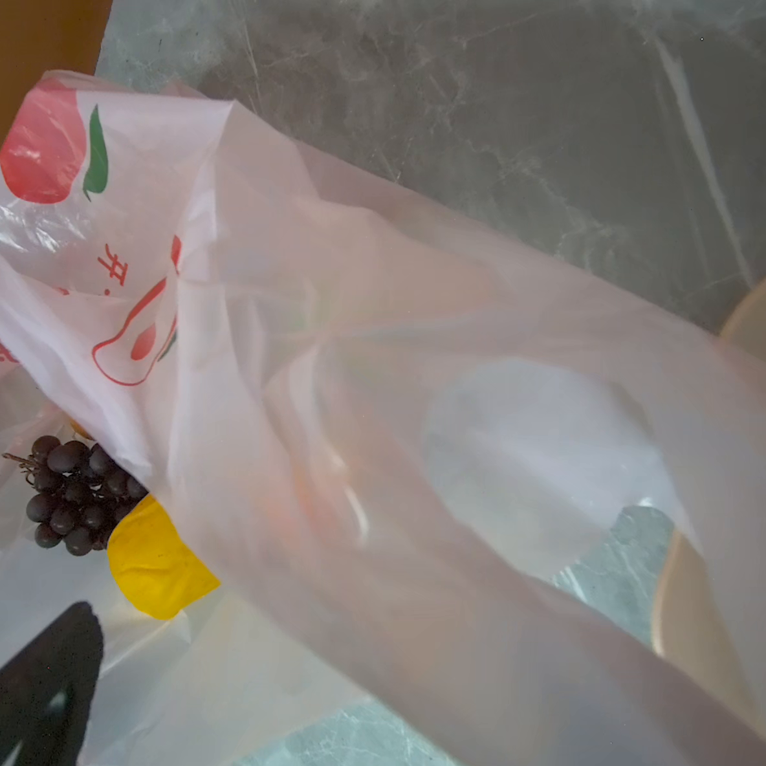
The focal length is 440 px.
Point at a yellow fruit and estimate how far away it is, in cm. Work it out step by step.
Position in the image: (156, 565)
Endpoints: (120, 521), (186, 607)
Size in the image = sqrt((186 - 120)^2 + (607 - 521)^2) = 108 px
Physical size ≈ 6.1 cm
Depth = focal length * physical size / size in the image = 440 * 6.1 / 108 = 24.9 cm
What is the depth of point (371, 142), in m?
0.255
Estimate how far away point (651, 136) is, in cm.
19.1
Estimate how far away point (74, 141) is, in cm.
18.1
